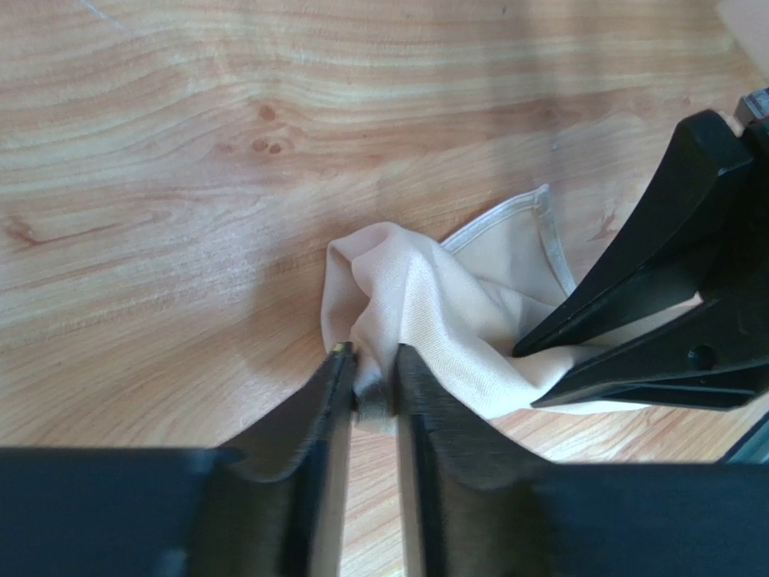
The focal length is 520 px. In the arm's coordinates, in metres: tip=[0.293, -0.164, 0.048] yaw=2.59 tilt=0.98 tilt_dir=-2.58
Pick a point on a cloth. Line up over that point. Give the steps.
Cloth: at (386, 283)
Where the gripper would land: (374, 359)
Offset right in the image: about 0.009 m
Offset up in the image: about 0.022 m
Image right, in the arm's axes = (cos(yaw), sin(yaw)) = (cos(2.59), sin(2.59)) = (-0.852, 0.524)
Image up, in the arm's axes = (-sin(yaw), cos(yaw)) = (-0.524, -0.852)
Move = offset right * image right + offset up * image up = 0.009 * (-0.852, 0.524) + 0.022 * (-0.524, -0.852) = (-0.019, -0.014) m
Goal = tip + move = (0.293, -0.164) + (-0.019, -0.014) = (0.274, -0.178) m
Length of the move = sqrt((-0.019)^2 + (-0.014)^2) = 0.024 m
Lined up to begin with (within 0.02 m)? 0.024 >= 0.02, so no
